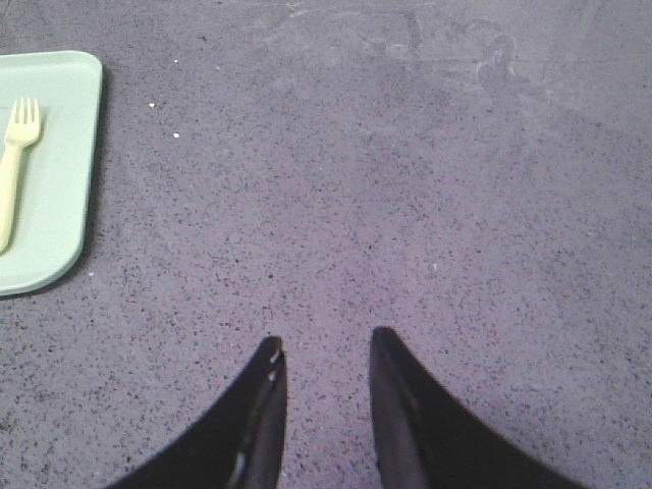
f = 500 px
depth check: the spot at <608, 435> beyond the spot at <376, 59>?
No
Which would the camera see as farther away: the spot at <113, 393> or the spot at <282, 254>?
The spot at <282, 254>
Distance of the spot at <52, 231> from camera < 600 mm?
Yes
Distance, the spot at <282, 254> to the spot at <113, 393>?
~134 mm
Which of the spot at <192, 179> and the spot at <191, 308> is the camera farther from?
The spot at <192, 179>
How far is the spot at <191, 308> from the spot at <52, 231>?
~119 mm
